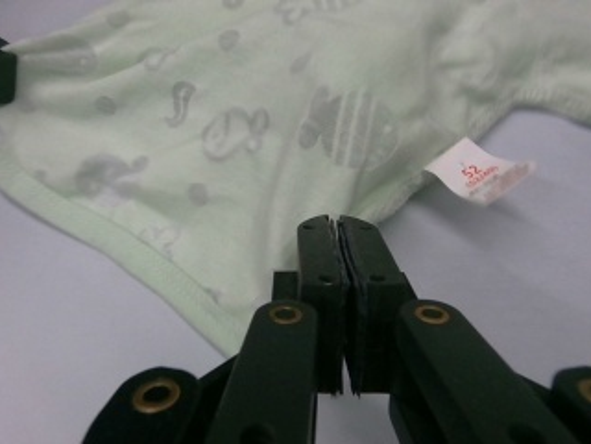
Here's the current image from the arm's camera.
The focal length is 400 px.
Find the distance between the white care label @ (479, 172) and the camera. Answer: About 10.6 cm.
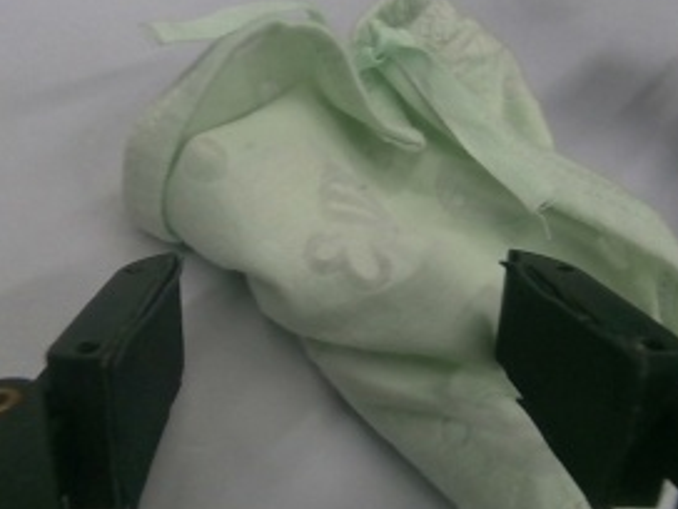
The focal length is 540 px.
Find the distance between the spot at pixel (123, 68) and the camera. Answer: About 14.0 cm.
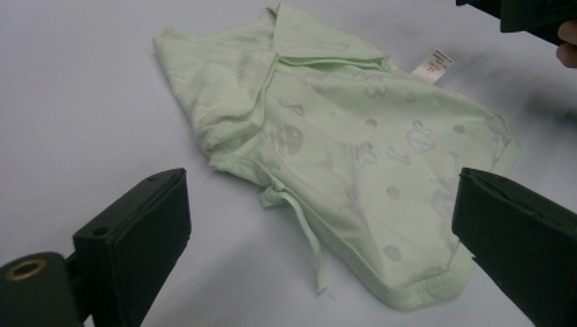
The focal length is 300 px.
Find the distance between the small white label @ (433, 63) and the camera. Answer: About 26.6 cm.
